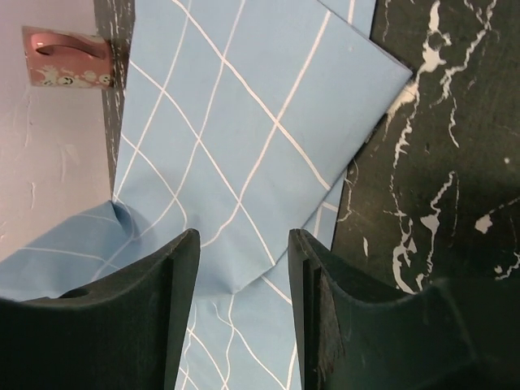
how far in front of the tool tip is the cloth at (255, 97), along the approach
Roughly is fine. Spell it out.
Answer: twelve centimetres
